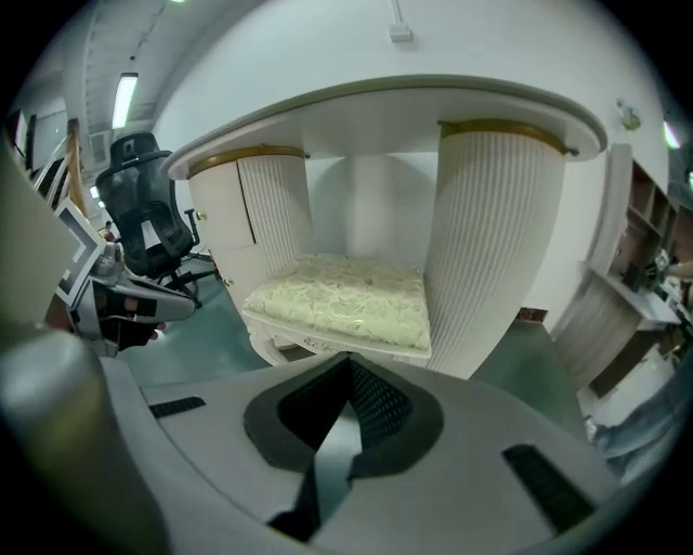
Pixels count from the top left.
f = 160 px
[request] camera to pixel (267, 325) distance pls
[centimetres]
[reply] Around 28.4cm.
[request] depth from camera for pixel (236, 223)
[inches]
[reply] Around 14.5in.
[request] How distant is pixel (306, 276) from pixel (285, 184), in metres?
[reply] Around 0.271m.
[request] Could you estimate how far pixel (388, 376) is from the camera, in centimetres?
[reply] Around 7.7cm.
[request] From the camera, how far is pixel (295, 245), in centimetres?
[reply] Around 48.3cm.
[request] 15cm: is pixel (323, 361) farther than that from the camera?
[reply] No.
